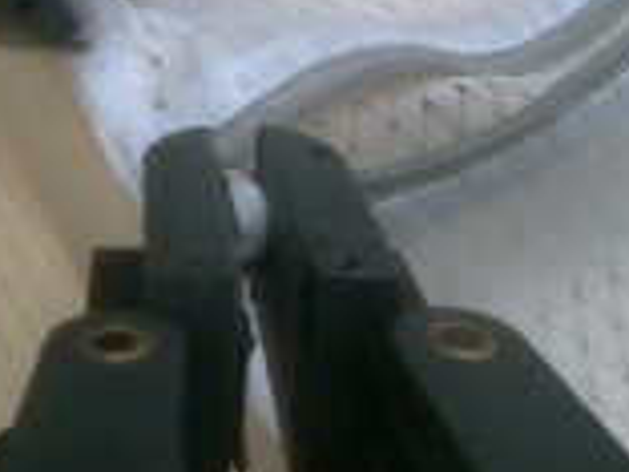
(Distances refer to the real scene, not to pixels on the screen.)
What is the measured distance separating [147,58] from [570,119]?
0.076 metres

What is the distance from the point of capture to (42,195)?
0.487 ft

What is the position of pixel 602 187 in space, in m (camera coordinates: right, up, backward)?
(0.049, 0.009, -0.165)

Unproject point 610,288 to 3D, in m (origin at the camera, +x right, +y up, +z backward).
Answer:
(0.048, -0.008, -0.157)

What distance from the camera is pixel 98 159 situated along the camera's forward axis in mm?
152

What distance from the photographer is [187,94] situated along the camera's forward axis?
147 mm

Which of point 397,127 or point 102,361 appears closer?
point 102,361

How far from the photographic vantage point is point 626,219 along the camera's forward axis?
165mm

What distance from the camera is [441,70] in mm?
162

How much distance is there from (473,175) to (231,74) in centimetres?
4.5

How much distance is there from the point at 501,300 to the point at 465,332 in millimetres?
85

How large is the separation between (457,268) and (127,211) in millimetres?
57

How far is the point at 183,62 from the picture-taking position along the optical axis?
0.150m

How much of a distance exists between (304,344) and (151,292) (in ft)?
0.045

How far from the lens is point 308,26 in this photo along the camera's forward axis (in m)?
0.166

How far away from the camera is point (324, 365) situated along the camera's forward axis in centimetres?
7.6

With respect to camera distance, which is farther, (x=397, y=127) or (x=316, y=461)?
(x=397, y=127)

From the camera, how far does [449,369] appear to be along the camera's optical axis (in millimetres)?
67

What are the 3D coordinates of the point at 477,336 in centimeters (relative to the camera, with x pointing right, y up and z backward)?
(1.2, -0.7, -7.2)

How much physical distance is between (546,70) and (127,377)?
0.416 ft
